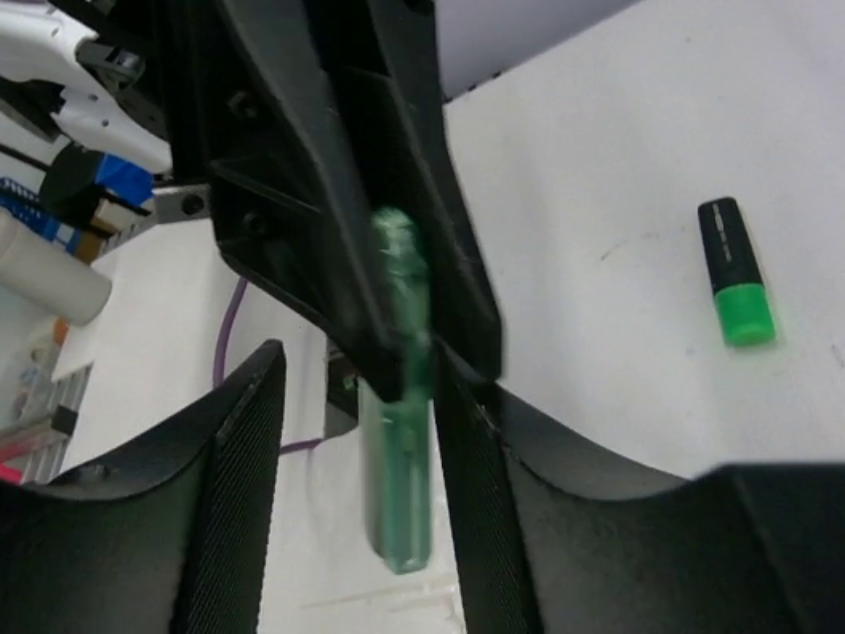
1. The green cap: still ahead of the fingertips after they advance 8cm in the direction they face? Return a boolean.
true
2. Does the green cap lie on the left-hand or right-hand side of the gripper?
right
